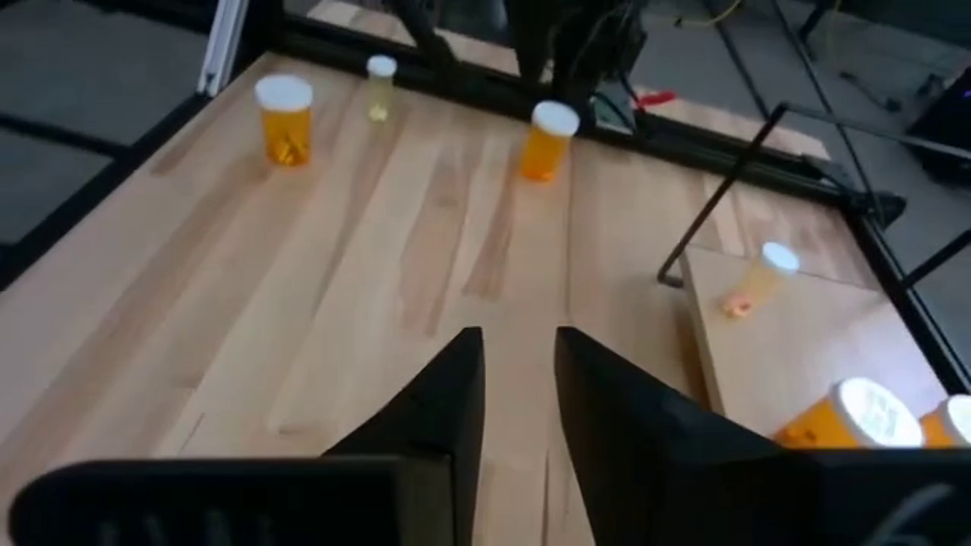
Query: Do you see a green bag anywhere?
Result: No
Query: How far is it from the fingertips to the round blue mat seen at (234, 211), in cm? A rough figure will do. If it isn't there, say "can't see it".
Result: can't see it
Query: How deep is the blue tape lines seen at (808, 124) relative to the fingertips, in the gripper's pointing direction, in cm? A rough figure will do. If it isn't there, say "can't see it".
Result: can't see it
Query: board visible?
Result: Yes
